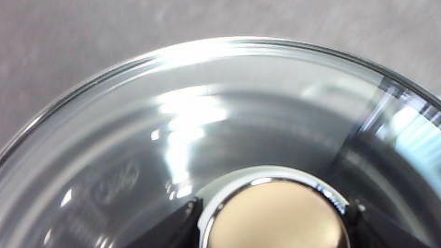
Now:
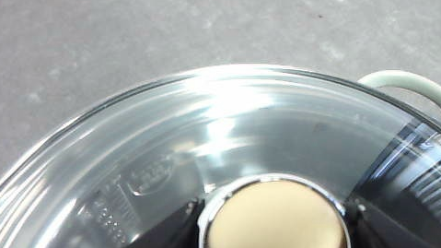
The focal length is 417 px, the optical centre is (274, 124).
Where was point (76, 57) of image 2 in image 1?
[24, 52]
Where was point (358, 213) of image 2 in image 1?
on the gripper
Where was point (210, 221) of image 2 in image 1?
moved
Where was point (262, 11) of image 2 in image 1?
[213, 2]
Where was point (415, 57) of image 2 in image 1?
[357, 49]
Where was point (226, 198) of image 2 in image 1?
moved
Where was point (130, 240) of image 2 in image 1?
[106, 247]
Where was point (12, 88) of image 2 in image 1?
out of view
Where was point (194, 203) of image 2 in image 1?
on the gripper
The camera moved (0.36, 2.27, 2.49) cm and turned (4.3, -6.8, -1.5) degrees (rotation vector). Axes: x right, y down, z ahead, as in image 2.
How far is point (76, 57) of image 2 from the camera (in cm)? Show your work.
In image 1: (24, 52)
Lens distortion: small
Without the rotation = (24, 52) rotated by (-4.3, 6.8, 1.5) degrees = (91, 82)
Shift in y = 82 - 57 = 25 px
Pixels from centre = 82 - 124 = -42 px
Depth = (focal length * move down - pixels from centre * move ahead) / shift = (417 * 2.27 - (-42) * 2.49) / 25 = (946.59 - (-104.58)) / 25 = 1051.17 / 25 = 42.0 cm
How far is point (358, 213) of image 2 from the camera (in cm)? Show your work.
In image 1: it moves with the camera, so can't triangulate
Depth: about 11.5 cm
